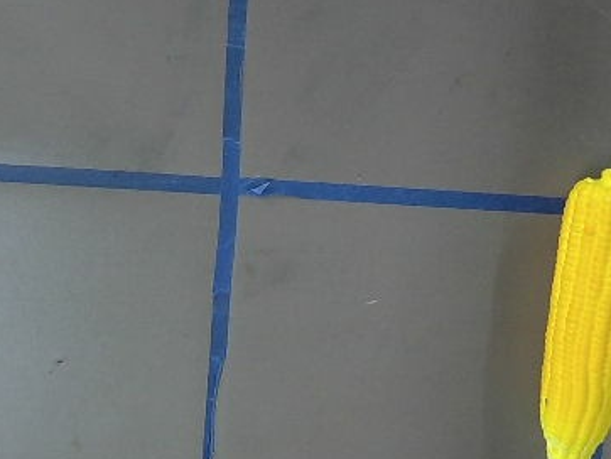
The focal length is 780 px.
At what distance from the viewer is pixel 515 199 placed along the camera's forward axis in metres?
0.46

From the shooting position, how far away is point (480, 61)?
0.45m

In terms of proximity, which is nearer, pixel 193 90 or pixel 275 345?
pixel 193 90

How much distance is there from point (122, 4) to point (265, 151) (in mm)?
110

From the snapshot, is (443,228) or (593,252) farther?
(443,228)

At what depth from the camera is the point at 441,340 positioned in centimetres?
47.1

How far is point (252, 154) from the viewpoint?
0.44 meters

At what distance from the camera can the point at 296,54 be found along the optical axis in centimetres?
43.4

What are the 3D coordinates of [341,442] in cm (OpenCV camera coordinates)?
(2.2, 13.1, 47.6)

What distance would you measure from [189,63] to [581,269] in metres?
0.24

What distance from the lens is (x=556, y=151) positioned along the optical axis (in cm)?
45.8

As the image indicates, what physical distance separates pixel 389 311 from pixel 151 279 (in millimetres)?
141

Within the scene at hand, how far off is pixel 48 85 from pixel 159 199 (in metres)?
0.09

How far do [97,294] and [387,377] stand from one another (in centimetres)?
17.9

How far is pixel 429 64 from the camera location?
1.452 ft

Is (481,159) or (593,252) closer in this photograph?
(593,252)

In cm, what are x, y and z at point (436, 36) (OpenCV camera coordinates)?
(7.1, -10.6, 44.0)

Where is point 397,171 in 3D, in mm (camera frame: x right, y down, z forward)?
(52, -33, 451)

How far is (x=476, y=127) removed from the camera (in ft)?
1.48

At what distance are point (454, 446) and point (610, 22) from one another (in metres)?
0.26

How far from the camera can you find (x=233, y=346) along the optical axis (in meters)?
0.46
